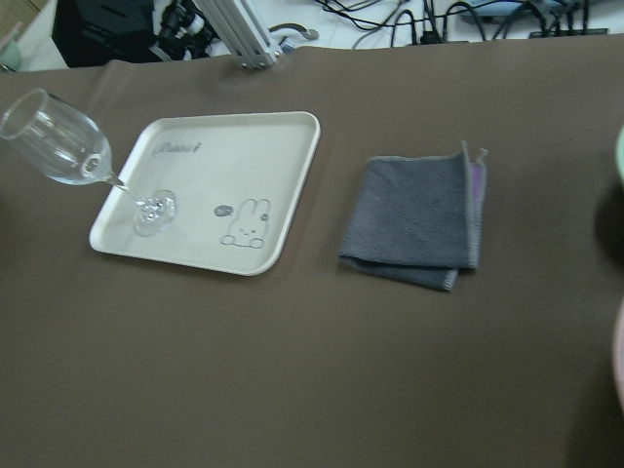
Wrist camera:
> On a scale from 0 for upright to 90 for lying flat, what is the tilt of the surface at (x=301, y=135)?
Roughly 87°
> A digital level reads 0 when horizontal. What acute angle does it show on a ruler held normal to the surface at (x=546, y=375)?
Roughly 90°
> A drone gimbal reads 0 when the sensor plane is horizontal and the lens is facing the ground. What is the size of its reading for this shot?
Roughly 37°
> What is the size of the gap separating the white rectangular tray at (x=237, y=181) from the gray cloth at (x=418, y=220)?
Roughly 75 millimeters
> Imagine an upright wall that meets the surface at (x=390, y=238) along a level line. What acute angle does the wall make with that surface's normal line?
Roughly 5°
